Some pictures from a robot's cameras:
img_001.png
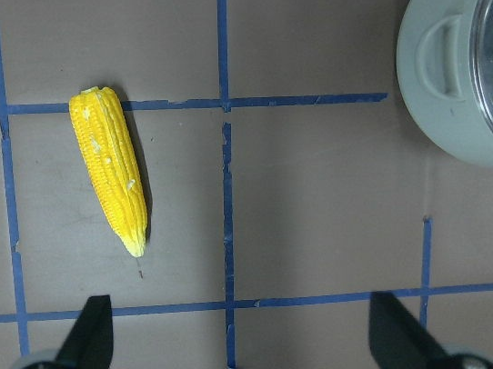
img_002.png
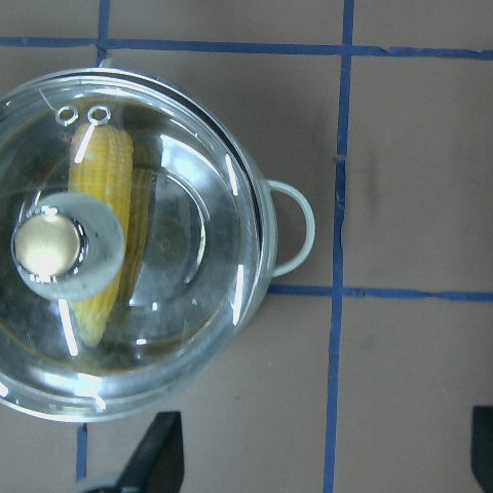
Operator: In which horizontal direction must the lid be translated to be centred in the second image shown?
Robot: Right.
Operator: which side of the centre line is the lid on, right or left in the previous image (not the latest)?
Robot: Right.
